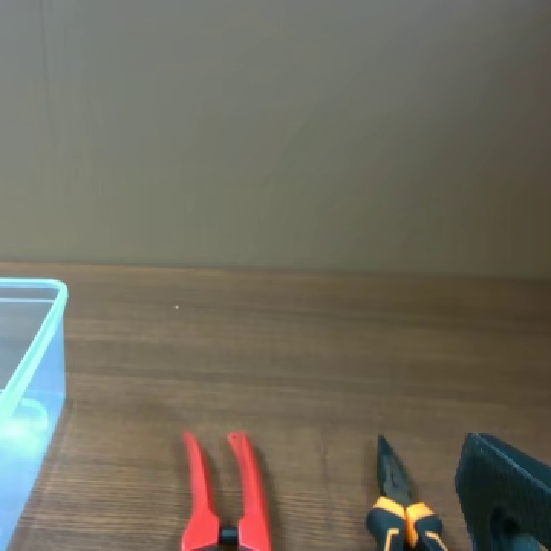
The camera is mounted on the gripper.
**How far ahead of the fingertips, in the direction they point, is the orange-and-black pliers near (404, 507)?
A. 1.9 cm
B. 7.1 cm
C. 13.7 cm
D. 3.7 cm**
C.

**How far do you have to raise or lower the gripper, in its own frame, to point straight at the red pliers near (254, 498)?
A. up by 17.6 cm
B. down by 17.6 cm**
B.

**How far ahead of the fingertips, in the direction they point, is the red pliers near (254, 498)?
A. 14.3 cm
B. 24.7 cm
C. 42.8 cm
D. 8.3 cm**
A.

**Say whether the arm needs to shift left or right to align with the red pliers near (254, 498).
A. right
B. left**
A.

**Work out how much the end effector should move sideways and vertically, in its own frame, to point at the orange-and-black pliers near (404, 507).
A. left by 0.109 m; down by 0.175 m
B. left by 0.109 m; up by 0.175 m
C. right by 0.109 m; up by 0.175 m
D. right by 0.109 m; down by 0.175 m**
D.

